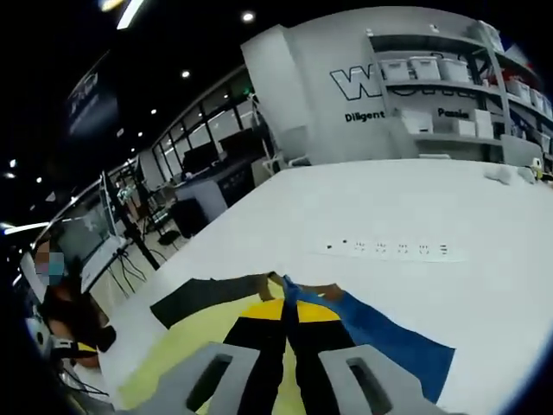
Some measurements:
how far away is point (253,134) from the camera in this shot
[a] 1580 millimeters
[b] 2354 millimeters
[b]
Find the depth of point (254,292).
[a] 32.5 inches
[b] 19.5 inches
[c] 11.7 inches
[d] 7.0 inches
[c]
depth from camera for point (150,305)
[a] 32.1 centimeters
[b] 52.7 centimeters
[a]
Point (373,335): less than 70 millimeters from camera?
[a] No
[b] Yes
[a]
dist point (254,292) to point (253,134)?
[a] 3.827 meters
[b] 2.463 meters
[b]
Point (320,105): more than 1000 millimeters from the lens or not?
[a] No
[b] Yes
[b]
